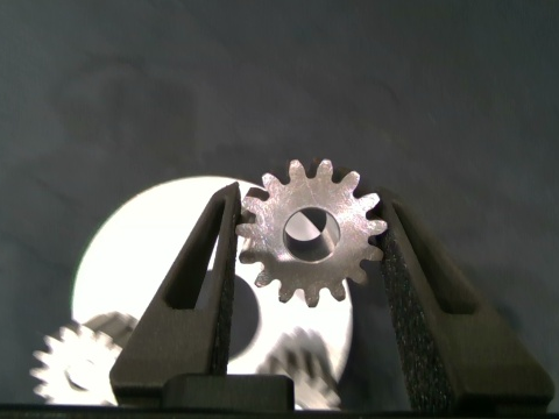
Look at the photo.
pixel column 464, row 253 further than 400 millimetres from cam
No.

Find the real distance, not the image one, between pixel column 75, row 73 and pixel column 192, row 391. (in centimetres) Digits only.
19.4

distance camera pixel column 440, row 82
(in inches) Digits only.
7.7

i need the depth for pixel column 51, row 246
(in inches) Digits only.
7.7

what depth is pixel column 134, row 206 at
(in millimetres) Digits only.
185

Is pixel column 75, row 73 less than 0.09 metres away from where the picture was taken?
No.

